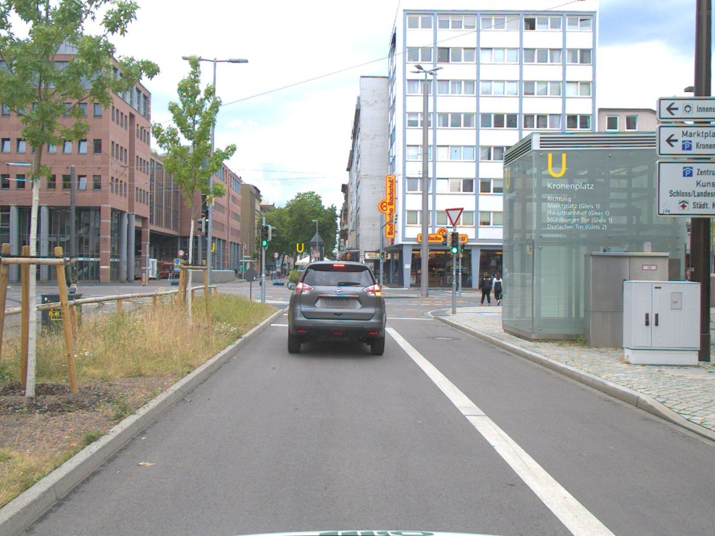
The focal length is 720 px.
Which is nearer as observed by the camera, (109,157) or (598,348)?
(598,348)

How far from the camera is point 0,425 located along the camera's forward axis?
6393 mm

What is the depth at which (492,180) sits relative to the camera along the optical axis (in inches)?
2568

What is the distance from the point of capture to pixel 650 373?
10.9m

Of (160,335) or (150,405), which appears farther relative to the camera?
(160,335)

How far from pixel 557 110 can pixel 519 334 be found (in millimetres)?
52440

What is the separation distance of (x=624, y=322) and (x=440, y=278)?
59.0 metres

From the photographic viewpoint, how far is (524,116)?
65568 millimetres

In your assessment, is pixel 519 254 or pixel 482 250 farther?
pixel 482 250

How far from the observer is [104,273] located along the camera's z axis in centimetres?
6553

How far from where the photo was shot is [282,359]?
497 inches

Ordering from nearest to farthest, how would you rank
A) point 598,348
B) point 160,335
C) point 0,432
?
1. point 0,432
2. point 160,335
3. point 598,348

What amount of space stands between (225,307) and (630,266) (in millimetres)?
10429

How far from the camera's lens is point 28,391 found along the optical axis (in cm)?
781

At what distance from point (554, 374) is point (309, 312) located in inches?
164

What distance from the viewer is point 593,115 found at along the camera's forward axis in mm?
65631

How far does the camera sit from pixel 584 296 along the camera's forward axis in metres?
16.0

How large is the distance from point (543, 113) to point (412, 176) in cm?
1298

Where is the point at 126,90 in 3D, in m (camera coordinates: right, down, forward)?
(-2.62, -1.93, 8.11)

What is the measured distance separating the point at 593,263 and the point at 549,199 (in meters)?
1.84

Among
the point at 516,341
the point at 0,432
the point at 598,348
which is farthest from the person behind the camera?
the point at 516,341

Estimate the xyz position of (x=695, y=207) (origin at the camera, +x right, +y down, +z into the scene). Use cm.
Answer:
(589, -101, 1274)

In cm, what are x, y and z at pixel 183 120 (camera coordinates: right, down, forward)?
(-385, -310, 1583)
